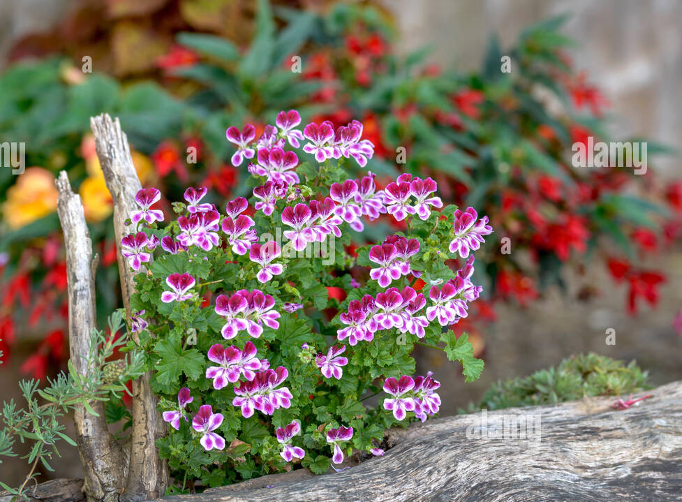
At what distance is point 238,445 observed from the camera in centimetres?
140

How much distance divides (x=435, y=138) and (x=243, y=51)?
3.12ft

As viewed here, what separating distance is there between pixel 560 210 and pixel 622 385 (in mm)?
868

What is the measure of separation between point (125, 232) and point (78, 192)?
98cm

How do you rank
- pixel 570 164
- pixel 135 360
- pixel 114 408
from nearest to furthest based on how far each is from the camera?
pixel 135 360 < pixel 114 408 < pixel 570 164

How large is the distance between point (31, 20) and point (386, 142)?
7.40ft

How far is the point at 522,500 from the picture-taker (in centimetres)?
130

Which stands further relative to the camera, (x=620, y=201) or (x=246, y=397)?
(x=620, y=201)

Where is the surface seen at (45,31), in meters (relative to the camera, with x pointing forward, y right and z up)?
(3.17, -1.22, 0.90)

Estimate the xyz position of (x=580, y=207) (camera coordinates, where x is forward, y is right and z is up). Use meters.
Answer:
(2.65, 0.80, 0.15)

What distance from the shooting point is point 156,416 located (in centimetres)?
141

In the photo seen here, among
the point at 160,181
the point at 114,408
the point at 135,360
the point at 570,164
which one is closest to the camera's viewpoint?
the point at 135,360

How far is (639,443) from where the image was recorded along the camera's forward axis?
1.60m

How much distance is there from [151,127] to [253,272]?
106 cm

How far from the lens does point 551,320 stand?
384 cm

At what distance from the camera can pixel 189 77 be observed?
9.34 feet

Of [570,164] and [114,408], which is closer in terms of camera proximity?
[114,408]

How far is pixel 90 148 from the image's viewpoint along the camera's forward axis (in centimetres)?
234

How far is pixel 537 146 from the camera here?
2871mm

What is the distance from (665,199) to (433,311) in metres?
1.93

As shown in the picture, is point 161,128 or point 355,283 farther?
point 161,128

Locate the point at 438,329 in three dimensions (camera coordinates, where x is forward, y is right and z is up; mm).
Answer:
(1392, 173, -141)

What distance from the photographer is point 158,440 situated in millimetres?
1377
